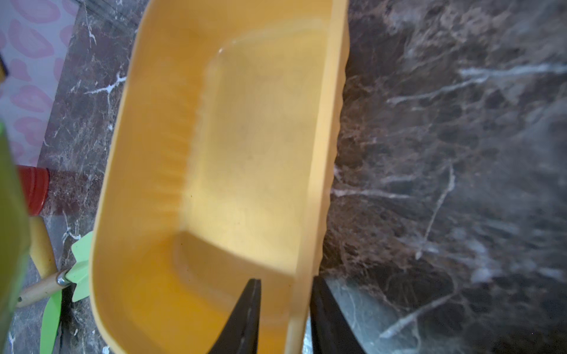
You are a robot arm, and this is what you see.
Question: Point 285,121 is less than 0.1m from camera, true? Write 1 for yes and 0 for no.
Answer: 0

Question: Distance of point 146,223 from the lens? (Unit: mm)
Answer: ~156mm

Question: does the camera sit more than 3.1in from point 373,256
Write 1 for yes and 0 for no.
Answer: 1

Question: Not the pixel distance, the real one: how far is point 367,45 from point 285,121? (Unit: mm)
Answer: ~75mm

